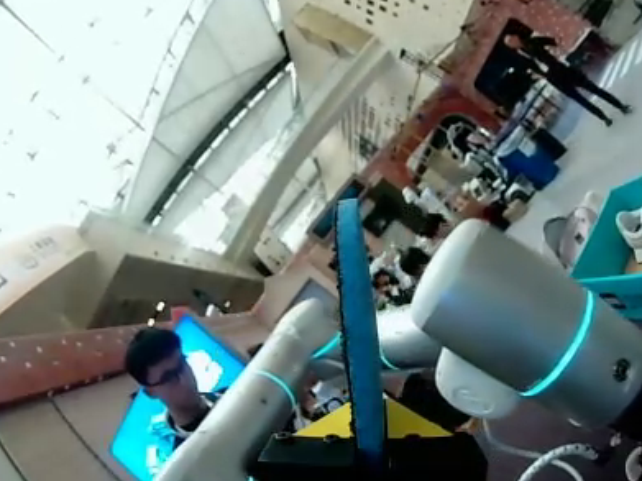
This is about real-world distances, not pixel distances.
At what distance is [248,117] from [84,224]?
14.258 ft

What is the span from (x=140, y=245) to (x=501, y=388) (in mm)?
6989

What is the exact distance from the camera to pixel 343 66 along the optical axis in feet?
23.34

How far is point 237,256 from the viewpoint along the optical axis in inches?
325.75

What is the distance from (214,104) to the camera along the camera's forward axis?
7.09 metres

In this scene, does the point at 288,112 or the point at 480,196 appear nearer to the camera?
the point at 480,196

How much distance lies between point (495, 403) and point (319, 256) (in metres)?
7.57

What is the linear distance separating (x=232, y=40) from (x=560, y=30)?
6.49m

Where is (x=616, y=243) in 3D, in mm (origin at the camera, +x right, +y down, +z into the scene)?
(704, -11, 610)

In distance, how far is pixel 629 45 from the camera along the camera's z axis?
3.19 m

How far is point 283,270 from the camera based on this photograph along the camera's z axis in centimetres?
810.2

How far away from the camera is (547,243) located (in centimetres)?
146.1

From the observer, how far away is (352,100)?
7210 mm

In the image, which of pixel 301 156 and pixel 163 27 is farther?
pixel 301 156

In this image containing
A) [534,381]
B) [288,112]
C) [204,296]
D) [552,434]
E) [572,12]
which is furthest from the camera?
[288,112]

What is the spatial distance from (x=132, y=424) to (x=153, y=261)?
202.43 inches

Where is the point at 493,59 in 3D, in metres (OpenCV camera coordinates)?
(3.070, -3.528, 5.311)

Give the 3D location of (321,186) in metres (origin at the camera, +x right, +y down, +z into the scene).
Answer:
(-0.015, -1.289, 8.191)

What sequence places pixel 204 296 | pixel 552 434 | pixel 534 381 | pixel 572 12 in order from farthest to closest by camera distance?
pixel 204 296 → pixel 572 12 → pixel 552 434 → pixel 534 381

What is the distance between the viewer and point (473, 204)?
4951mm

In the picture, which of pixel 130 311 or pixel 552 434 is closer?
pixel 552 434

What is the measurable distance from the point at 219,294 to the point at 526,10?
895.6 cm

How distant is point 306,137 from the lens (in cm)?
755.8
